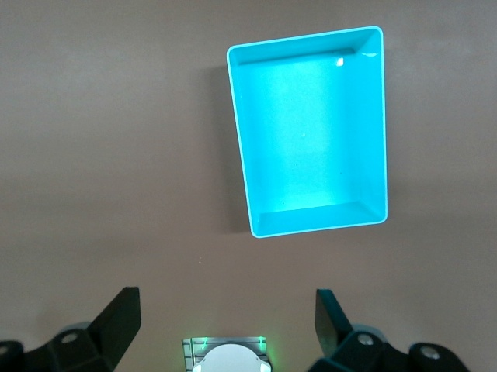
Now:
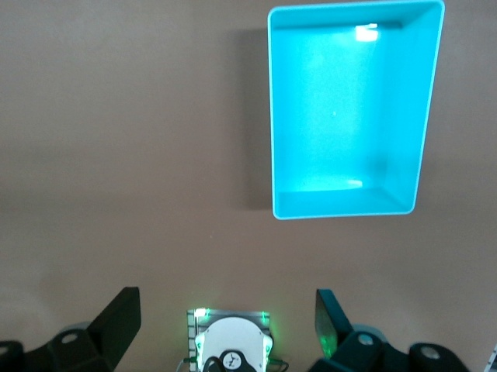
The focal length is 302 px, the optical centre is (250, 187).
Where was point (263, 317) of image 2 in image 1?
[261, 342]
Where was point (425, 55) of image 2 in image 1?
[374, 75]
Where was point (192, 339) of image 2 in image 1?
[190, 370]
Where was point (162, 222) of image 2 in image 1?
[151, 251]
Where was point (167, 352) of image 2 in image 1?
out of view
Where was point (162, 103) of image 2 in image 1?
[144, 139]
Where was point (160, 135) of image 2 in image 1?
[144, 168]
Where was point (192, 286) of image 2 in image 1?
[185, 314]
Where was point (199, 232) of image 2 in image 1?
[188, 258]
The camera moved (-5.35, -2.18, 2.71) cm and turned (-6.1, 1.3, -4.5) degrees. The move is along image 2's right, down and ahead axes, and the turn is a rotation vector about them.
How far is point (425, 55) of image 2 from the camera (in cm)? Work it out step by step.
In image 1: (374, 75)
Lens distortion: small
Without the rotation = (374, 75) rotated by (6.1, -1.3, 4.5) degrees = (381, 49)
Shift in x = 381 - 425 = -44 px
Pixels from centre = 381 - 250 = 131 px
Depth = (focal length * move right - pixels from centre * move ahead) / shift = (302 * (-5.35) - 131 * 2.71) / (-44) = (-1615.7 - 355.01) / (-44) = -1970.71 / (-44) = 44.8 cm
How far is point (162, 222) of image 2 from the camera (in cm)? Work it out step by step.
In image 1: (151, 251)
Lens distortion: small
Without the rotation = (151, 251) rotated by (6.1, -1.3, 4.5) degrees = (141, 210)
Shift in x = 141 - 162 = -21 px
Pixels from centre = 141 - 250 = -109 px
Depth = (focal length * move right - pixels from centre * move ahead) / shift = (302 * (-5.35) - (-109) * 2.71) / (-21) = (-1615.7 - (-295.39)) / (-21) = -1320.31 / (-21) = 62.9 cm
